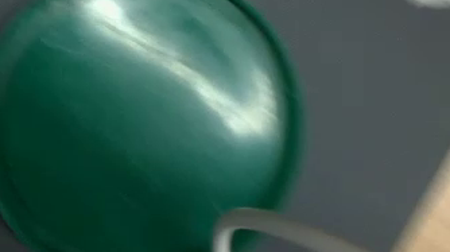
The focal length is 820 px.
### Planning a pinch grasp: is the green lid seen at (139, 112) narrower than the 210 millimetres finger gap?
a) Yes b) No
a

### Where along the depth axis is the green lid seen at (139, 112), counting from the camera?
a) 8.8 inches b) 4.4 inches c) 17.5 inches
a

